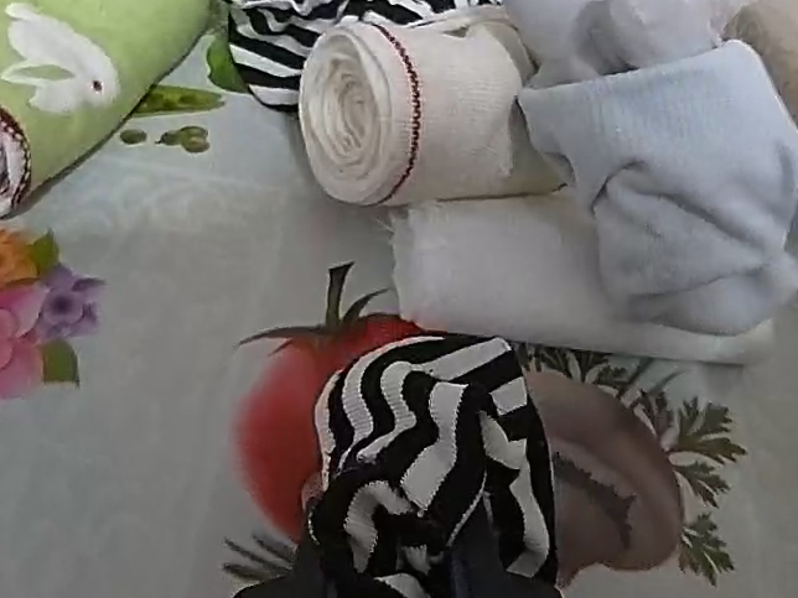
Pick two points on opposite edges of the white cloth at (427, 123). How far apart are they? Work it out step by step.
Actual size ≈ 4.1 cm
Edge pixels: (420, 23), (433, 198)
Size in pixels = √((433 − 420)² + (198 − 23)²) = 175 px
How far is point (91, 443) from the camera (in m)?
0.146
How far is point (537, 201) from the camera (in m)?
0.185
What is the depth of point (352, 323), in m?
0.177
